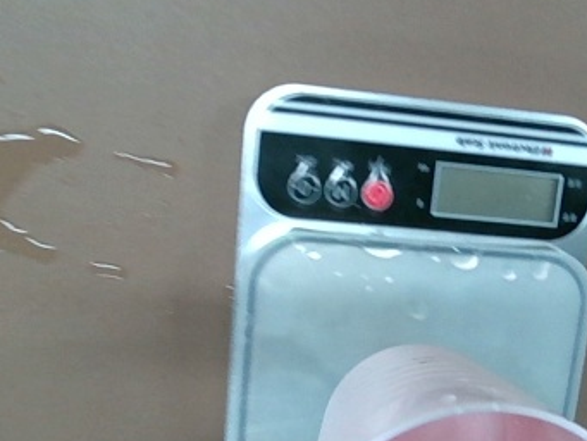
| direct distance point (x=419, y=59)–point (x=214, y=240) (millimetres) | 115 |
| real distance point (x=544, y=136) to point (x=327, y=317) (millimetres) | 116 |
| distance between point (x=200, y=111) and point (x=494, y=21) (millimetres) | 128 |
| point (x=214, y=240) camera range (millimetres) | 286 |
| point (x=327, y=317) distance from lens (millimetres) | 261 |
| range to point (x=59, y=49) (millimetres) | 273 |
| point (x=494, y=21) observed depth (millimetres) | 280 |
